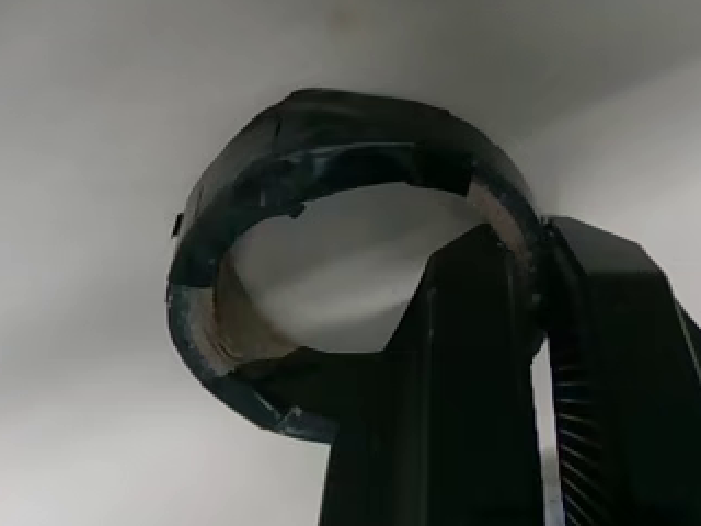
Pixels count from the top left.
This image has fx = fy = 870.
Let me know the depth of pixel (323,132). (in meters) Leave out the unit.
0.086
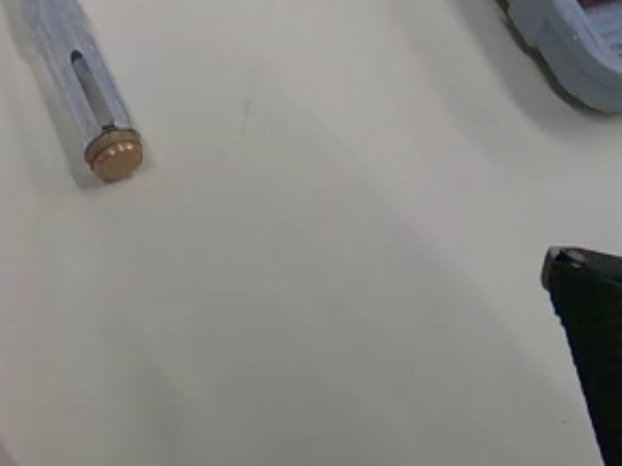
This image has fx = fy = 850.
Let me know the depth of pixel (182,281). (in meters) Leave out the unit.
0.187
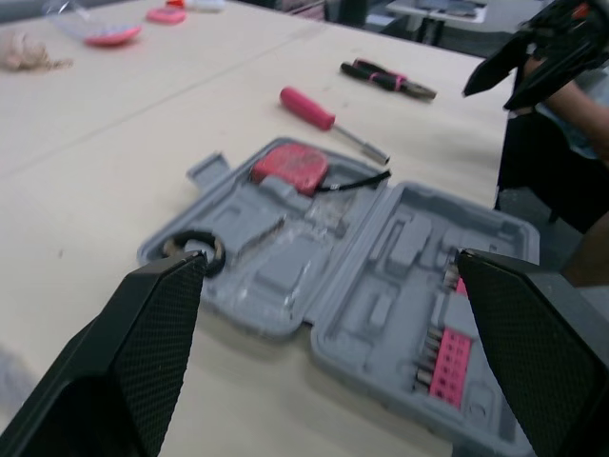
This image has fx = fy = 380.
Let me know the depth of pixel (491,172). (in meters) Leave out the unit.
0.408
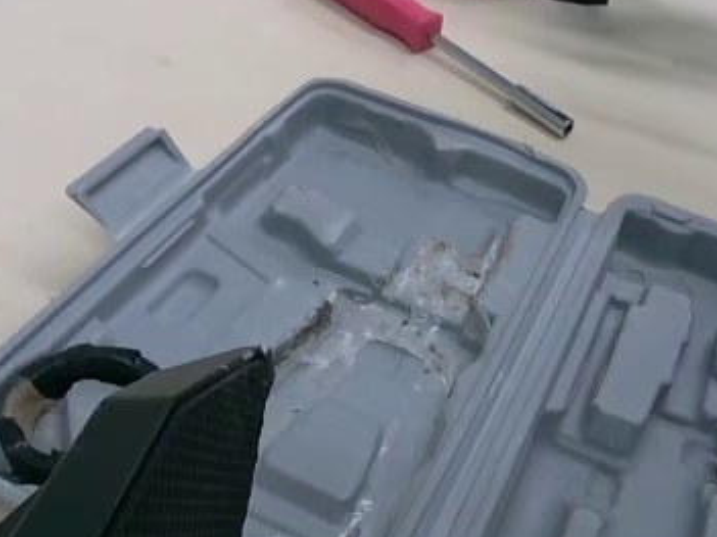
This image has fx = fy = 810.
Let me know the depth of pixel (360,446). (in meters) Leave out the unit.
0.222
